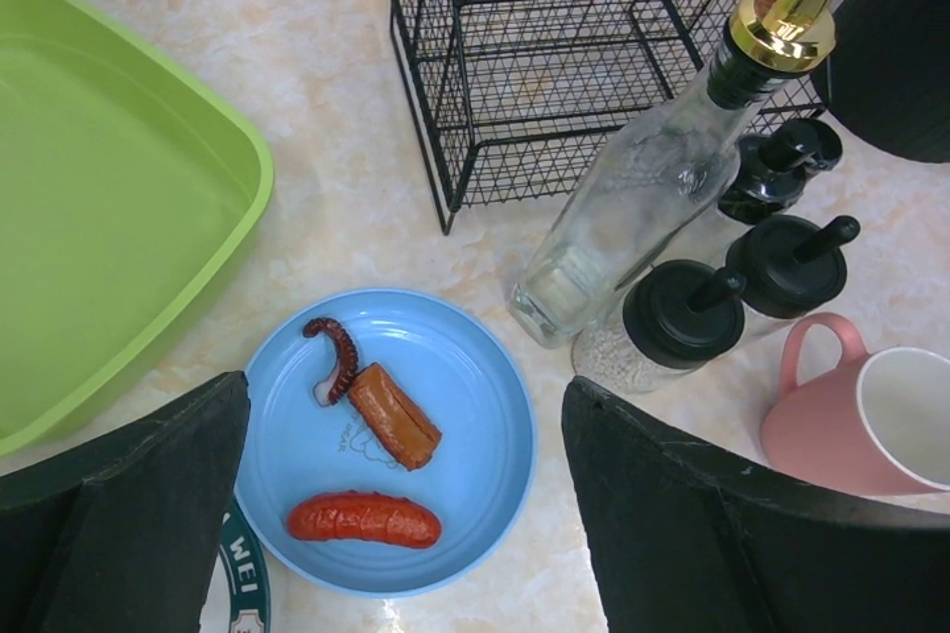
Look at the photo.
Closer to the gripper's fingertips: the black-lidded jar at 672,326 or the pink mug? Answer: The black-lidded jar
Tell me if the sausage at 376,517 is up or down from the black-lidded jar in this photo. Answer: Down
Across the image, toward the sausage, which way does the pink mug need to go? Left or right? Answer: Left
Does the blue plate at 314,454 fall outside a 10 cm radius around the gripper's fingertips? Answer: Yes
